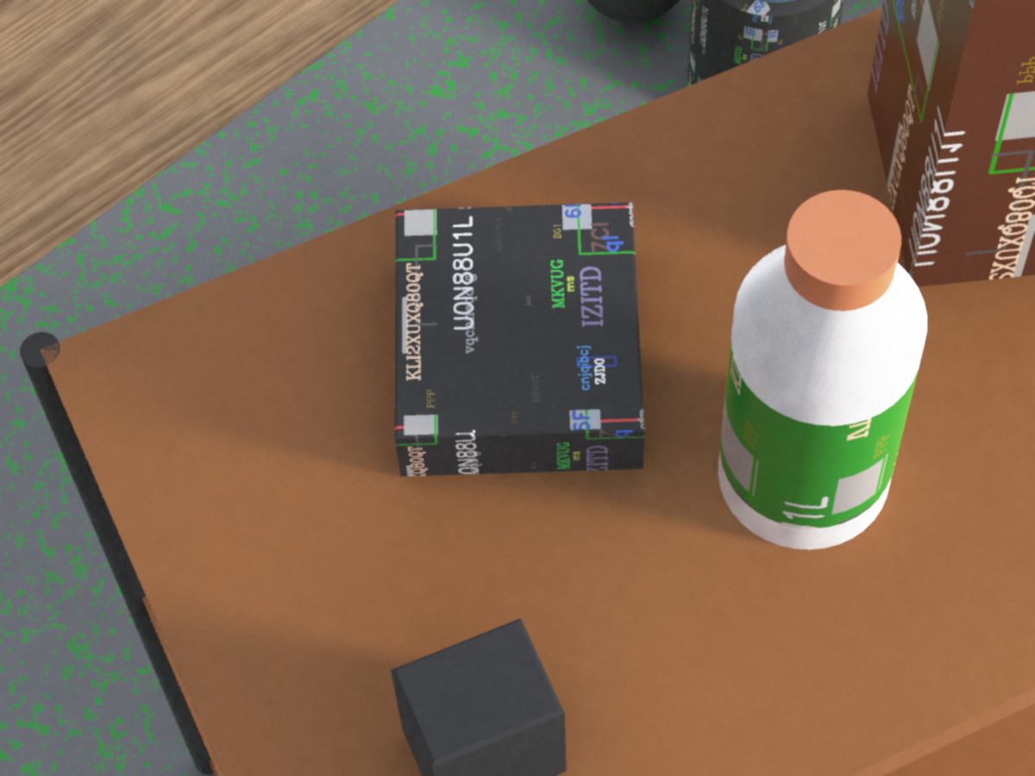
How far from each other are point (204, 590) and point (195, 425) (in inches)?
2.29

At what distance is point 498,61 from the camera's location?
1304mm

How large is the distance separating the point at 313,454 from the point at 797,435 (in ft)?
0.547

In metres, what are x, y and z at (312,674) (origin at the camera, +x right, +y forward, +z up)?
(-0.062, 0.711, -0.087)

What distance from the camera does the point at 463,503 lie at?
73.8 centimetres

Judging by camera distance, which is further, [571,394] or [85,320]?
[85,320]

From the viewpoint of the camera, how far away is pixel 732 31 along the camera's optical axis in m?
1.198

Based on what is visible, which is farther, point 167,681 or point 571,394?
point 167,681

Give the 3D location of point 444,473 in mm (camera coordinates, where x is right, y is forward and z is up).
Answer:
(-23, 741, -27)

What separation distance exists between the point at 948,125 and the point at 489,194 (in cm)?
17.1

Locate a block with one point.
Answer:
[482, 709]

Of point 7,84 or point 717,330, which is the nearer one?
point 717,330

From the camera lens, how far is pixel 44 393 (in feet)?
2.568

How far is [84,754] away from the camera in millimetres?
1112

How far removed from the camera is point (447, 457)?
0.732 metres

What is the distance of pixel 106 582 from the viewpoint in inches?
45.49

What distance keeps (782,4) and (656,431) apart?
482 mm

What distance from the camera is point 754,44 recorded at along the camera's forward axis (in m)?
1.199
